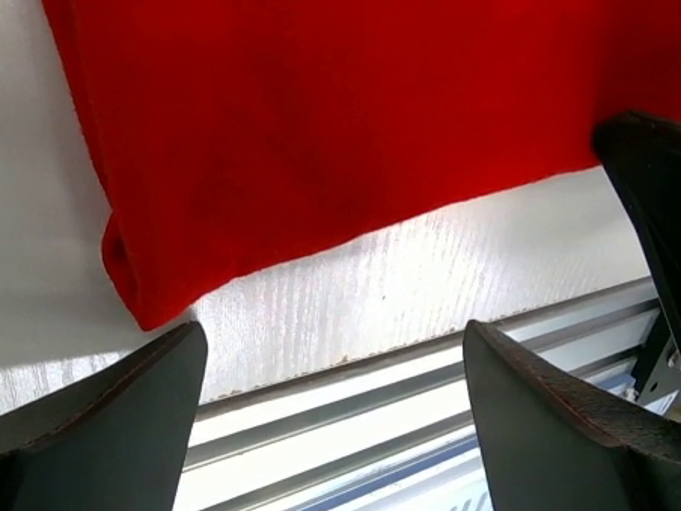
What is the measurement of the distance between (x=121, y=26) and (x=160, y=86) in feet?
0.041

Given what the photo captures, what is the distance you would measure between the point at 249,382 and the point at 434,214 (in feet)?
0.236

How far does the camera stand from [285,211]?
137 millimetres

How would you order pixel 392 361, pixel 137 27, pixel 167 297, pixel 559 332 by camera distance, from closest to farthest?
pixel 137 27 < pixel 167 297 < pixel 392 361 < pixel 559 332

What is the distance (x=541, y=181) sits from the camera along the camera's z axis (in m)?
0.189

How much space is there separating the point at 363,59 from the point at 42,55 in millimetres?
63

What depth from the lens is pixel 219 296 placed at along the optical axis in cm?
14.7

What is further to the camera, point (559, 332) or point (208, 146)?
point (559, 332)

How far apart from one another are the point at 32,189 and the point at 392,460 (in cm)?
16.3

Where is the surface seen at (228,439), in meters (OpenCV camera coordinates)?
(-0.034, 0.055, 0.173)

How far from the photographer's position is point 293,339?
0.168 m

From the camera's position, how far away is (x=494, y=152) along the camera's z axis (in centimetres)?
15.8

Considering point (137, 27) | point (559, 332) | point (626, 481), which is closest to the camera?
point (626, 481)

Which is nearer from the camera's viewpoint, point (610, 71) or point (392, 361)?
point (610, 71)

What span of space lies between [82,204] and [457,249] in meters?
0.111

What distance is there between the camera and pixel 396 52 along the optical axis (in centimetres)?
13.1

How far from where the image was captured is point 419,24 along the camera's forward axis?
131 mm

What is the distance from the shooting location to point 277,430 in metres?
0.182

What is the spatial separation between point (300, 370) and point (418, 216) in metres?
0.057

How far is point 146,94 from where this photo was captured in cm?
10.9

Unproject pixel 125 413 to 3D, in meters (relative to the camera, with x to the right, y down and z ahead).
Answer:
(-0.037, 0.027, 0.099)

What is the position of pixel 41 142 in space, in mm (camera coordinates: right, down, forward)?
(-57, -22, 110)

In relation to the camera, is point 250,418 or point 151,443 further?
point 250,418
